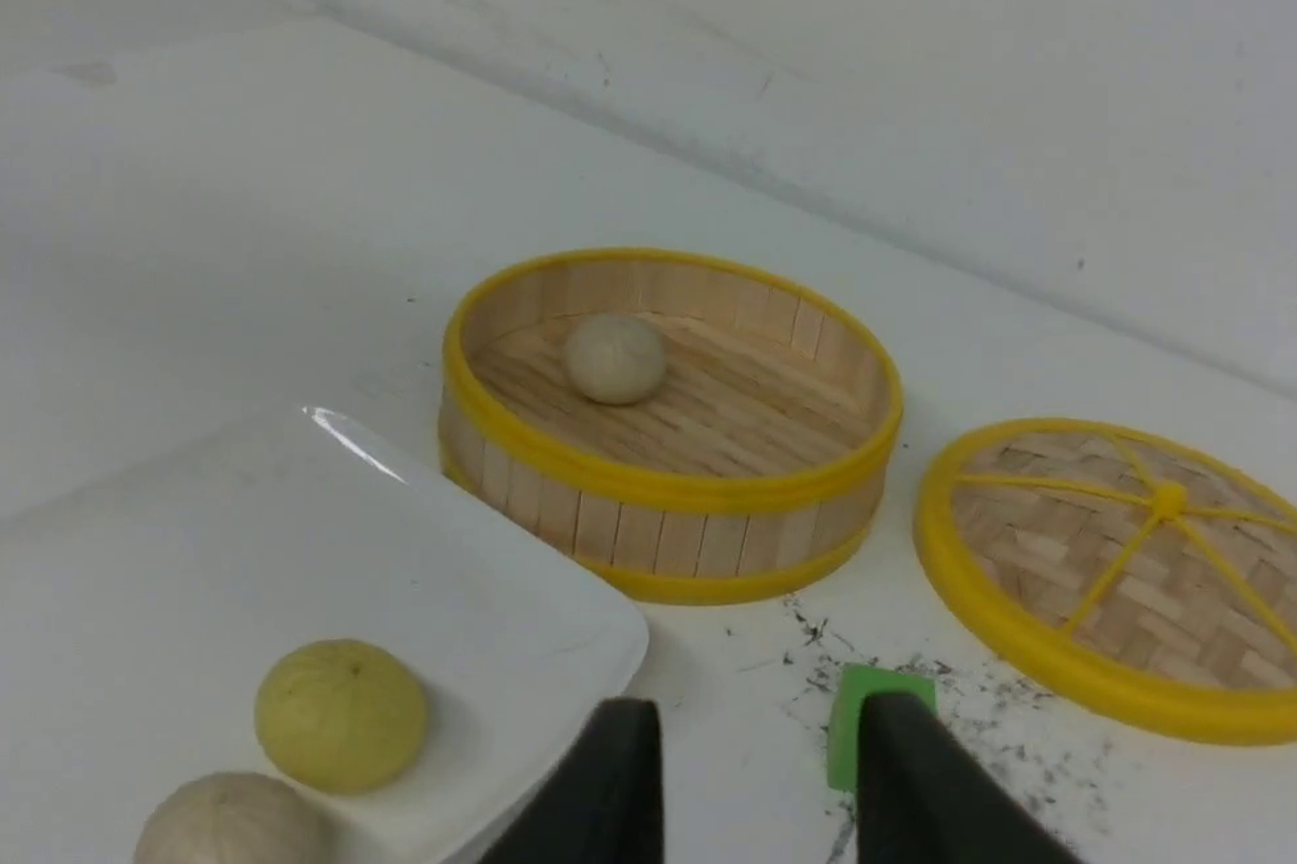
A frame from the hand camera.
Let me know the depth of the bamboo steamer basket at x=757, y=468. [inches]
~22.4 inches
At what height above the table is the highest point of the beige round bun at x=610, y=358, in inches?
~2.4 inches
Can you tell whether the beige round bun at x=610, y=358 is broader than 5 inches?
nope
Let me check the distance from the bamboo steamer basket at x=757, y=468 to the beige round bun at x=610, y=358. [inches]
~3.5 inches
